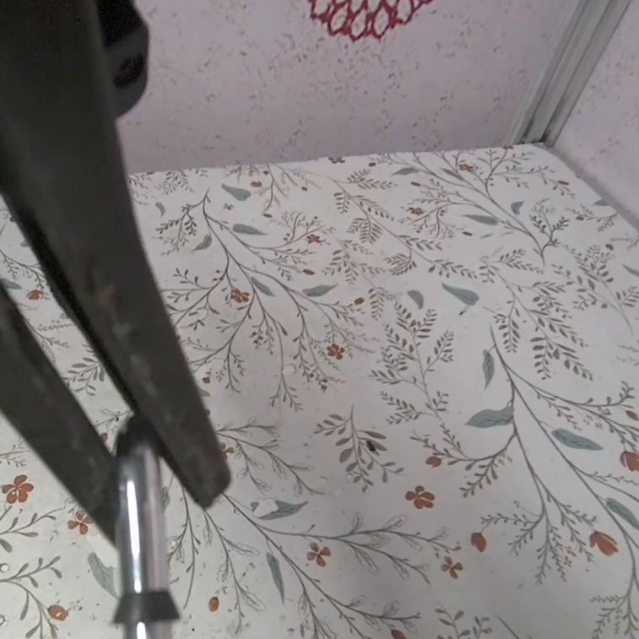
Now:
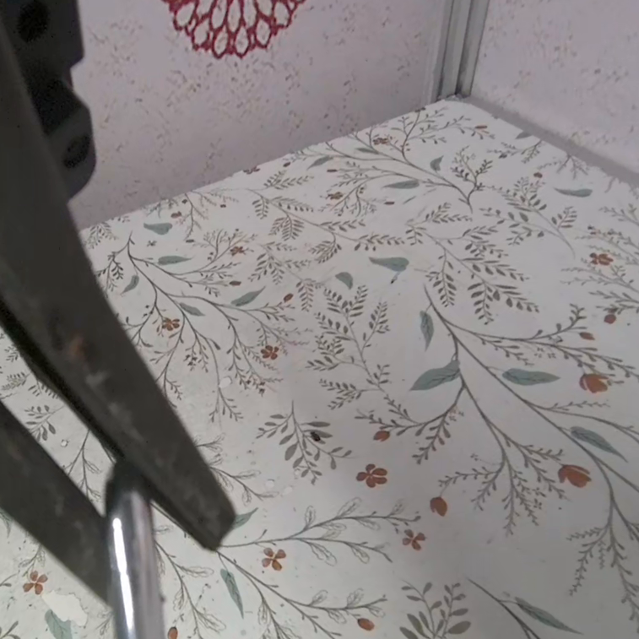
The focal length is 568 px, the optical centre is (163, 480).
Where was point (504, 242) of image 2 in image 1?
[570, 304]
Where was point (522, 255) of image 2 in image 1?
[585, 321]
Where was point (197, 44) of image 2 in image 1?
[316, 13]
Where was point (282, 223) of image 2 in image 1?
[361, 223]
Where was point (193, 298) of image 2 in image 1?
[265, 275]
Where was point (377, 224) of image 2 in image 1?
[453, 252]
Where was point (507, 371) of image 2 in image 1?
[556, 430]
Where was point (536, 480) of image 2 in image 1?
[569, 539]
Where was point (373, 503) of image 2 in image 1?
[418, 524]
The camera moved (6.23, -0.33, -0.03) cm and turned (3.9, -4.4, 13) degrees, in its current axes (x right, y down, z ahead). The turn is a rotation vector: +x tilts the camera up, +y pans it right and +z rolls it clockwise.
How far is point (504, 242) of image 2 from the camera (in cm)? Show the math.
Same point in image 1: (570, 304)
Lens distortion: small, but non-square pixels can throw off triangulation
Depth ≈ 44.7 cm
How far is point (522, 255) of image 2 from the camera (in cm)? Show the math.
Same point in image 1: (585, 321)
Lens distortion: small, but non-square pixels can throw off triangulation
Depth ≈ 43.4 cm
